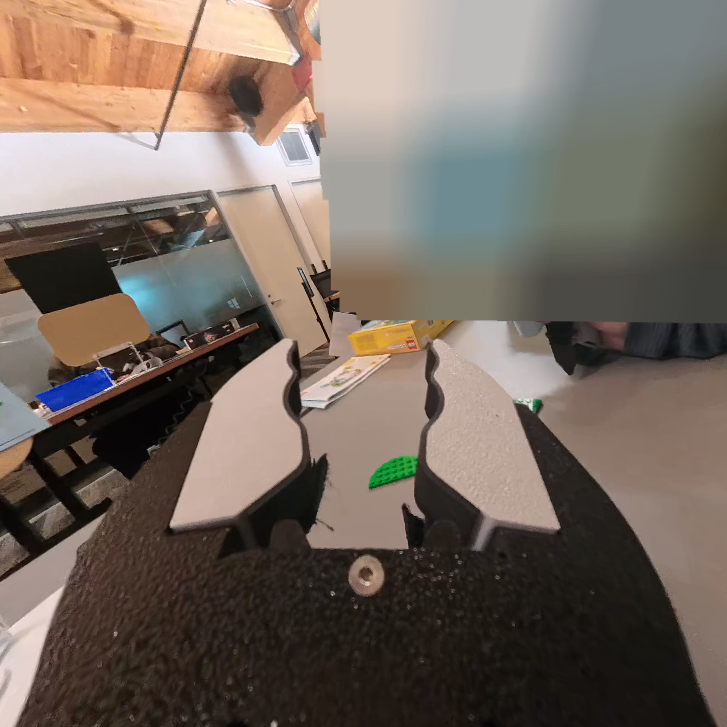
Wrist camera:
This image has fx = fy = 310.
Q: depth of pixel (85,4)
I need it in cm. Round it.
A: 204 centimetres
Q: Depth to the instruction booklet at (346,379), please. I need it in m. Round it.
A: 0.62 metres
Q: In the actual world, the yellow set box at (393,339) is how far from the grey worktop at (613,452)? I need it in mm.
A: 453 millimetres
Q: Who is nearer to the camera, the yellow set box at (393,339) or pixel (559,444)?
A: Pixel (559,444)
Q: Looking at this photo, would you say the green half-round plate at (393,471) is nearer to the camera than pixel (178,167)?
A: Yes
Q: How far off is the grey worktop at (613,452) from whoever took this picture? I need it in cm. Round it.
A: 23 centimetres
